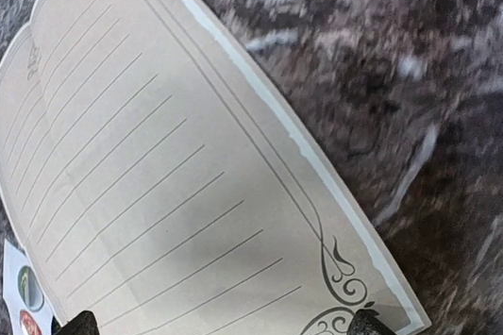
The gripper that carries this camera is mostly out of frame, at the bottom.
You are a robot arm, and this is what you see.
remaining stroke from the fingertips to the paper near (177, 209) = 4.4 centimetres
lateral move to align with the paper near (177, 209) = 1.8 centimetres left
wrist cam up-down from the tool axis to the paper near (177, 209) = 1.9 centimetres up
